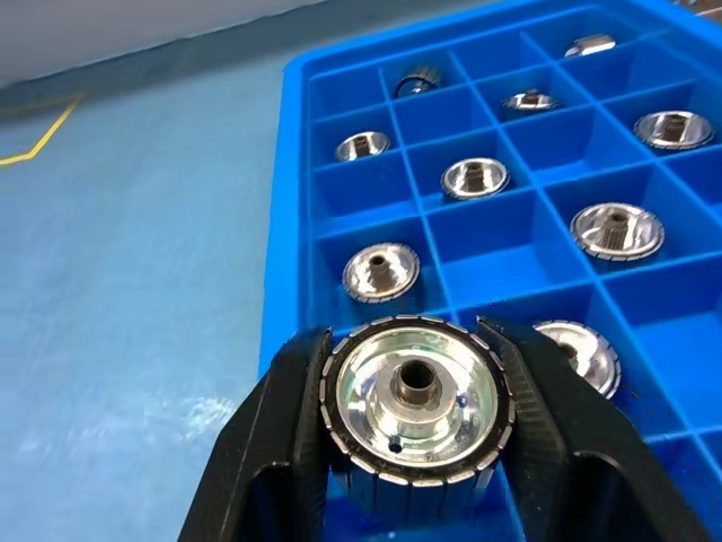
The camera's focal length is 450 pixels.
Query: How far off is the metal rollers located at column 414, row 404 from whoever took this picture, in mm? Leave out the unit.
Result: 79
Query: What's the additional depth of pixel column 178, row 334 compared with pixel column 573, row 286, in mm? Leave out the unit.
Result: 74
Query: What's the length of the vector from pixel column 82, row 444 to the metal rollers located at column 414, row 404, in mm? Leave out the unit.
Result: 188
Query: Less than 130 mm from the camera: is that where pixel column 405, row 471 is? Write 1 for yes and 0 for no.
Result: 1
